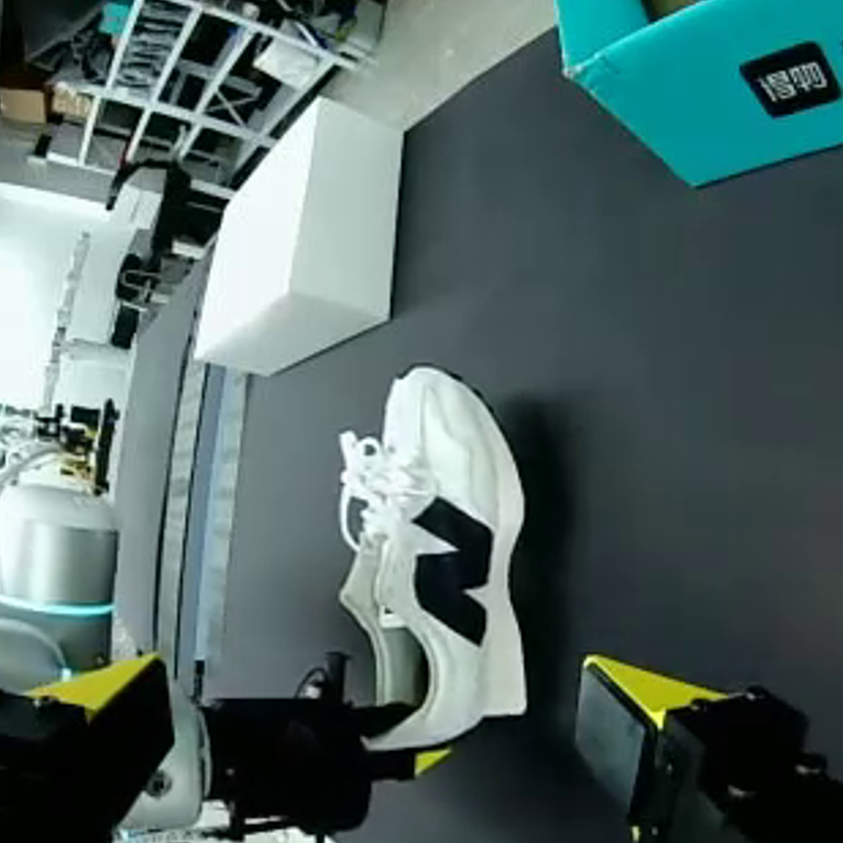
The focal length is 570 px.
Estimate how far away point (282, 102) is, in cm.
348.6
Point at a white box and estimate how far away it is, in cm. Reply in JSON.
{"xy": [309, 230], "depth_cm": 63.5}
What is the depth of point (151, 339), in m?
2.27
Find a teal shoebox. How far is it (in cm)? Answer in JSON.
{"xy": [727, 58], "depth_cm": 22.1}
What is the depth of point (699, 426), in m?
0.35
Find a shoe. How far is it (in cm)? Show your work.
Location: (435, 489)
Edge pixels: (359, 558), (509, 556)
Apparent size = sqrt((509 - 359)^2 + (558 - 556)^2) = 150 px
True size ≈ 10.9 cm
Depth = focal length * true size / apparent size = 570 * 10.9 / 150 = 41.4 cm
